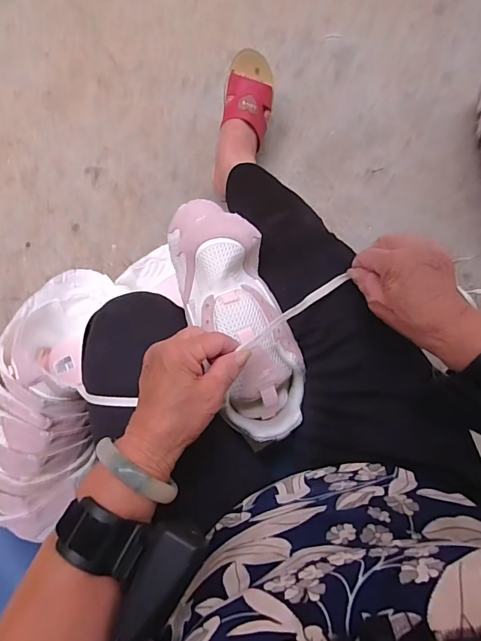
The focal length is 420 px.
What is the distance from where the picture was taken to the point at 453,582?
0.225m

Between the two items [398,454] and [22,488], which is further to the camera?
[22,488]

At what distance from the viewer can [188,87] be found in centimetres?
83.4

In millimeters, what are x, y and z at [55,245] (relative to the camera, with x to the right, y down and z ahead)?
(-354, -144, 806)

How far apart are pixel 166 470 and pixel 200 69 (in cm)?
81.1

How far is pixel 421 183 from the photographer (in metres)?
0.806

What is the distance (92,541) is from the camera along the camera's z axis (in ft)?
0.871

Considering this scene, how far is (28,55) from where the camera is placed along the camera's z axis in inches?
33.32

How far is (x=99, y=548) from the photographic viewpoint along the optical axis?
265 millimetres

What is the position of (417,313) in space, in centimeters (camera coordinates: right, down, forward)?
(14.6, -0.6, 34.7)

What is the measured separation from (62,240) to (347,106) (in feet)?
2.013

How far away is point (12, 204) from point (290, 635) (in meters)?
0.856

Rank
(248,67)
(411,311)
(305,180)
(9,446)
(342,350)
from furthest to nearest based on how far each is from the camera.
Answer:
(305,180) → (248,67) → (9,446) → (342,350) → (411,311)

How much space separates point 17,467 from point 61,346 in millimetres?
167

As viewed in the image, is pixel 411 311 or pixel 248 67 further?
pixel 248 67

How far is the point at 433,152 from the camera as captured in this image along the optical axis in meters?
0.818

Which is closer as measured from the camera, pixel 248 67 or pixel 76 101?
pixel 248 67

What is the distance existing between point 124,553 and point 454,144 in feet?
2.886

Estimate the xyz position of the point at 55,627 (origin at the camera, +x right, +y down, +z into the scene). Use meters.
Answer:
(-0.109, 0.181, 0.249)

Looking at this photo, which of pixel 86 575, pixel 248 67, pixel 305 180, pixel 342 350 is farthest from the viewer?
pixel 305 180

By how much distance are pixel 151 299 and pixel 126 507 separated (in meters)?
0.221

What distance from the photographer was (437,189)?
799 millimetres

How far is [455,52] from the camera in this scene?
83.5 cm
